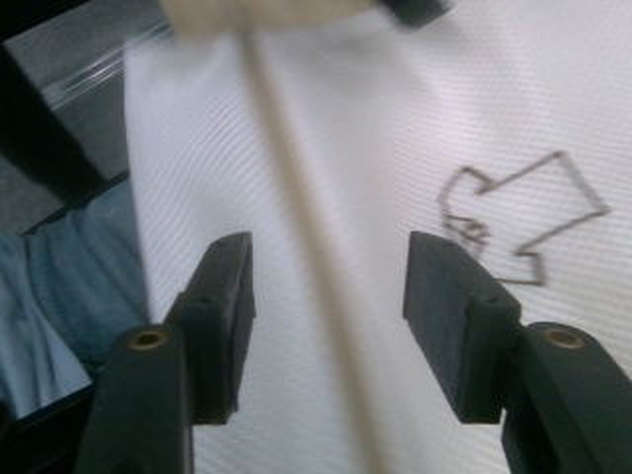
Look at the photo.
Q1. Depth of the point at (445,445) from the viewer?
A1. approx. 17.1 centimeters

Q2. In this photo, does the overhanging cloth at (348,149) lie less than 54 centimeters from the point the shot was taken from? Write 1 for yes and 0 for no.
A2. 1

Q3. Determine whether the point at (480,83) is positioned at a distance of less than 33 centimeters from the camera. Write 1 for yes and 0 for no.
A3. 1

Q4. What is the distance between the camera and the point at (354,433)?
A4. approx. 18.0 centimeters

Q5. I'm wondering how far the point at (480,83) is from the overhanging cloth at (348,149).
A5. approx. 7.4 centimeters

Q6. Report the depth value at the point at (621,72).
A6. approx. 21.0 centimeters

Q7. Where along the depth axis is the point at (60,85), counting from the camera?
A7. approx. 114.1 centimeters

